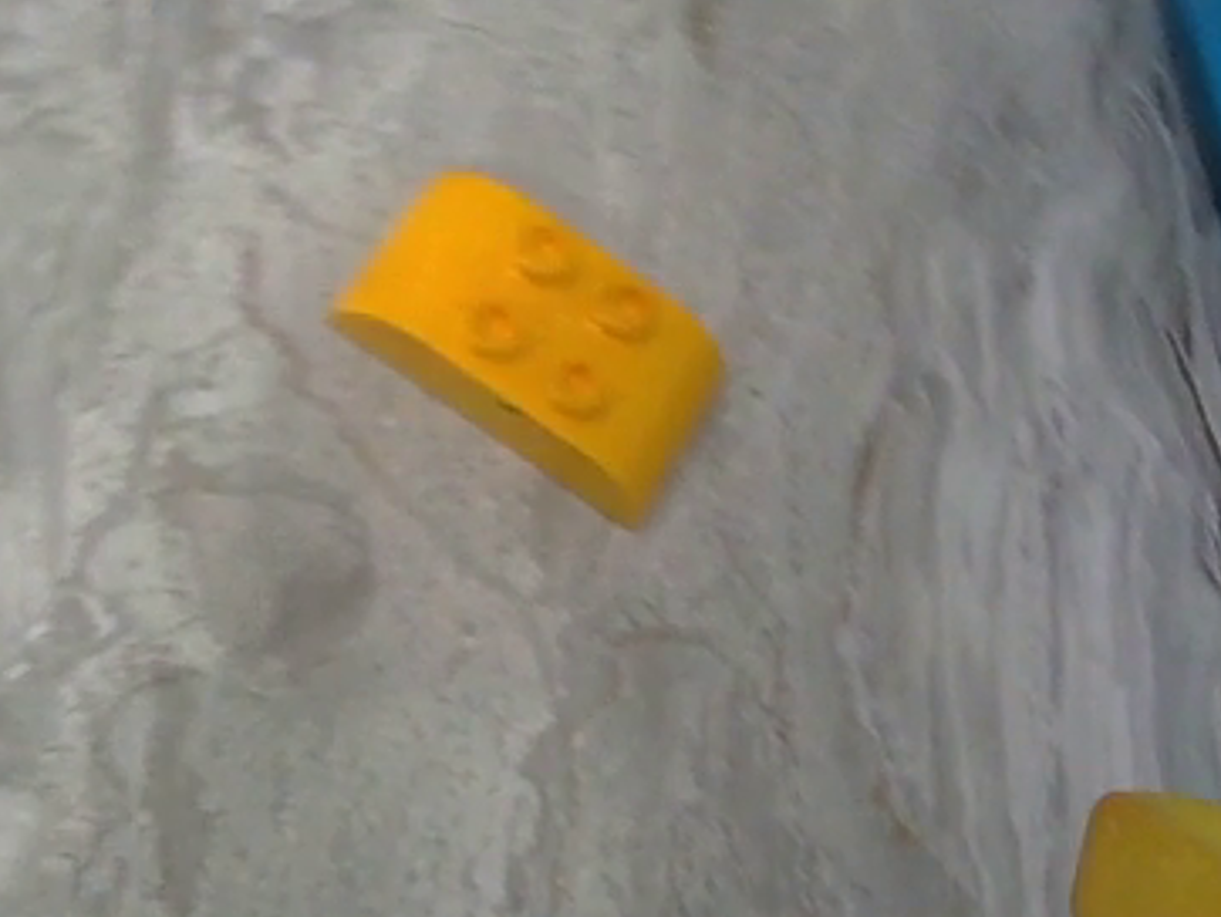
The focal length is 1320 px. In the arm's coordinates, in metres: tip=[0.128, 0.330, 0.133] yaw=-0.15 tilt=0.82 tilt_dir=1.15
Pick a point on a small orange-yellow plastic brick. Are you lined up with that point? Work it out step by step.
Small orange-yellow plastic brick: pixel (490, 301)
Where the gripper would land if it went straight down: (314, 852)
Gap right in the image ≈ 0.024 m
Gap up in the image ≈ 0.083 m
Image right, in the arm's axes = (cos(yaw), sin(yaw)) = (cos(-0.15), sin(-0.15)) = (0.989, -0.149)
Image up, in the arm's axes = (-sin(yaw), cos(yaw)) = (0.149, 0.989)
Move = gap right * image right + gap up * image up = 0.024 * (0.989, -0.149) + 0.083 * (0.149, 0.989) = (0.036, 0.079) m
Target = tip + move = (0.128, 0.330) + (0.036, 0.079) = (0.164, 0.409) m
Distance to move = sqrt(0.036^2 + 0.079^2) = 0.087 m
Lined up (within 0.02 m)? 0.087 >= 0.02, so no
